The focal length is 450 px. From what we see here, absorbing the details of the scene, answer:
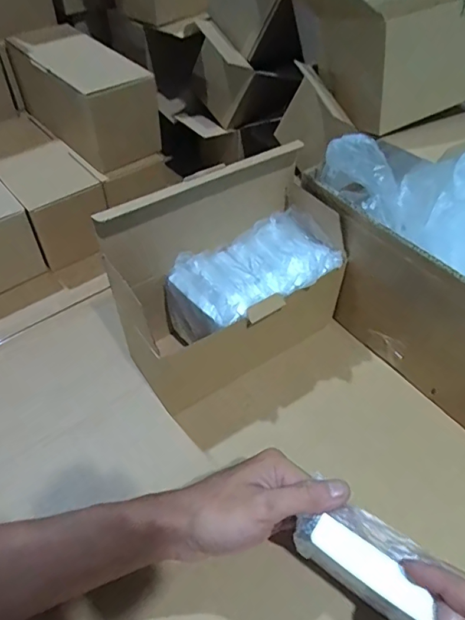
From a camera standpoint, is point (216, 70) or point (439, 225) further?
point (216, 70)

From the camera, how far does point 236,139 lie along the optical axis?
639mm

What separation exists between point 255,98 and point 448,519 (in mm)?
528

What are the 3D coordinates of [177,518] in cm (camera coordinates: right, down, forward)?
(-3.6, 13.8, 29.7)

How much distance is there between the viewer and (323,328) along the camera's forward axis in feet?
1.698

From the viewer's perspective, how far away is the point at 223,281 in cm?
42.2

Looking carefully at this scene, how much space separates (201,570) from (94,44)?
646mm

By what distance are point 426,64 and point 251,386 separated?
0.347 meters

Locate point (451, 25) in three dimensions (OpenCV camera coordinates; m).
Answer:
(0.197, -0.255, 0.402)

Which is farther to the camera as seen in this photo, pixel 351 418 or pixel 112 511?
pixel 351 418

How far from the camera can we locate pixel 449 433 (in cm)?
42.7

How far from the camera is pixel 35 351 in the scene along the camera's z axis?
1.623 feet

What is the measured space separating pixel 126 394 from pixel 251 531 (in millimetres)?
223

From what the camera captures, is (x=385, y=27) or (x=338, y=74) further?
(x=338, y=74)

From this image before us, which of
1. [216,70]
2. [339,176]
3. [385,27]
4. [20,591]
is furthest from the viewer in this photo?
[216,70]

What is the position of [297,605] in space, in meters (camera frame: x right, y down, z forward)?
(0.048, 0.221, 0.334)

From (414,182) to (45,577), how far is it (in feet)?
1.477

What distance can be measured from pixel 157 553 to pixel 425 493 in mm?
245

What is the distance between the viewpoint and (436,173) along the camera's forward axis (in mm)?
435

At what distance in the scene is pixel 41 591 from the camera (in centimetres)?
29.7

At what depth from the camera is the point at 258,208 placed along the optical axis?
0.466 metres

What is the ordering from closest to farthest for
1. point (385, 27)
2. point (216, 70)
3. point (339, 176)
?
point (385, 27) < point (339, 176) < point (216, 70)

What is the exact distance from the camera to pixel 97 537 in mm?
296
